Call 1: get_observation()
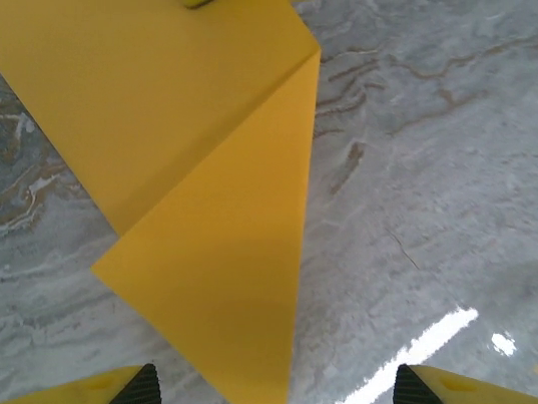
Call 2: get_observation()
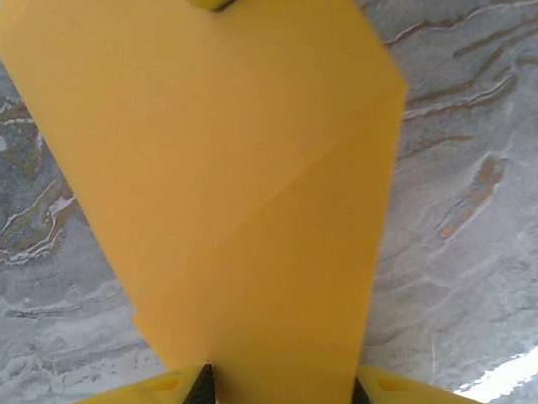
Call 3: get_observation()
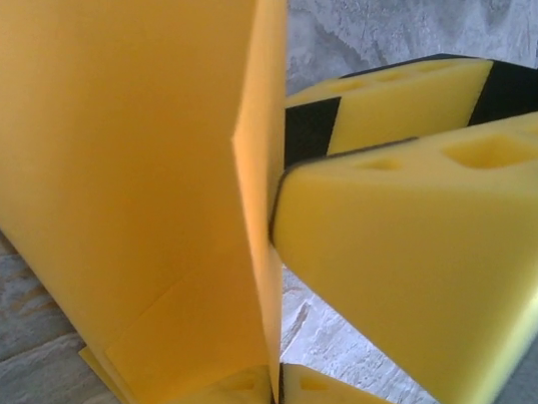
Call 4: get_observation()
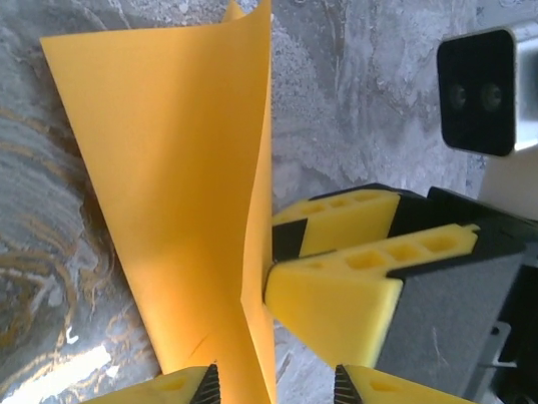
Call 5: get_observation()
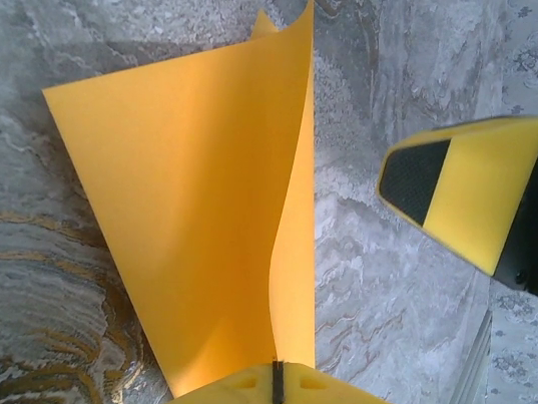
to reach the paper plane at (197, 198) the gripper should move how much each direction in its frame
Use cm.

left 2.0 centimeters, up 3.9 centimeters, forward 2.3 centimeters

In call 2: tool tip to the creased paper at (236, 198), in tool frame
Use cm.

left 1.0 centimeters, up 3.8 centimeters, forward 2.4 centimeters

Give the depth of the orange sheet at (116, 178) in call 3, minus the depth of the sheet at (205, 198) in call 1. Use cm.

-3.9 centimeters

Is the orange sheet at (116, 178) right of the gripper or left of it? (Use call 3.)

left

